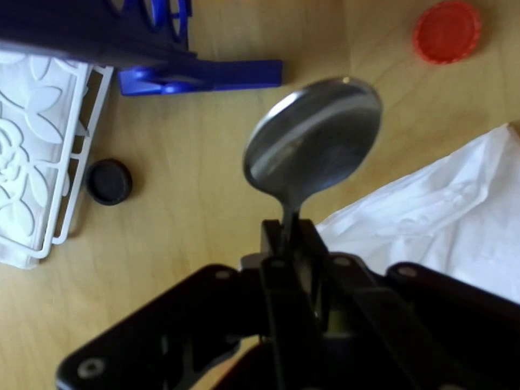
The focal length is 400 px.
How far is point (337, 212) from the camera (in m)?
0.253
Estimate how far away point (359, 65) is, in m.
0.230
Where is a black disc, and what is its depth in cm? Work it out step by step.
Pixel: (108, 182)
Endpoints: (100, 159), (117, 204)
Apparent size = √((117 - 100)² + (204 - 159)²) = 48 px
Actual size ≈ 3.2 cm
Depth = focal length · actual size / apparent size = 400 · 3.2 / 48 = 26.7 cm
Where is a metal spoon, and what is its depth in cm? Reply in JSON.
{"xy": [313, 137], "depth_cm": 13.8}
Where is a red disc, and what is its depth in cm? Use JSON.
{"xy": [448, 32], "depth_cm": 21.5}
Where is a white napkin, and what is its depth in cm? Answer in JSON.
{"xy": [459, 216], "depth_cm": 23.3}
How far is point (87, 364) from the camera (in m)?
0.085
